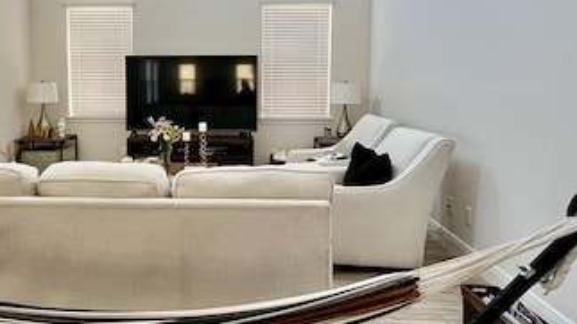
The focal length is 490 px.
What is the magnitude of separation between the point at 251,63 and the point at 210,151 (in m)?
1.15

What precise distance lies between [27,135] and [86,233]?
4.23 m

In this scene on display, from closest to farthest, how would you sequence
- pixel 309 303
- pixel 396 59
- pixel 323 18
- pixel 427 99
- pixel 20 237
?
pixel 309 303, pixel 20 237, pixel 427 99, pixel 396 59, pixel 323 18

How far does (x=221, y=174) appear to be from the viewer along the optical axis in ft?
6.68

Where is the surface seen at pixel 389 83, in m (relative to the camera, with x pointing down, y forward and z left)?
(-0.84, 5.25, -1.01)

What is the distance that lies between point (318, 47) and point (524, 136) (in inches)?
137

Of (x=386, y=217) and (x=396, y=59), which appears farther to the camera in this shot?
(x=396, y=59)

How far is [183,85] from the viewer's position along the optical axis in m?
5.65

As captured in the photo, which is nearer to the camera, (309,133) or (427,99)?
(427,99)

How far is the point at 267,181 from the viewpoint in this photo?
6.67 ft

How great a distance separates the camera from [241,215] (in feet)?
6.42

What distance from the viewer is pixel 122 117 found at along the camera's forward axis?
584 centimetres

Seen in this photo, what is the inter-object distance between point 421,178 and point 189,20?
368 cm

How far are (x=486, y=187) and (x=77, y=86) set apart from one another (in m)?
4.71

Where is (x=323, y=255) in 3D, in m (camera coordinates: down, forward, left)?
(0.36, 2.03, -0.12)

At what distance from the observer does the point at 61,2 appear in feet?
18.2

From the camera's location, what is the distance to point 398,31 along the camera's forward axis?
492 centimetres

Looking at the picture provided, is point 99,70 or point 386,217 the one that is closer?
point 386,217

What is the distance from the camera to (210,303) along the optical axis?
2021 mm

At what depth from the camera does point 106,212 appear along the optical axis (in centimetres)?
189

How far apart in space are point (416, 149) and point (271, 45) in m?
3.03

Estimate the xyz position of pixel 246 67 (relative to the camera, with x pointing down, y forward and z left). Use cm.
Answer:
(-114, 573, 52)

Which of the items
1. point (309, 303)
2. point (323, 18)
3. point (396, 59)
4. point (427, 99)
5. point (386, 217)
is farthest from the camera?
point (323, 18)
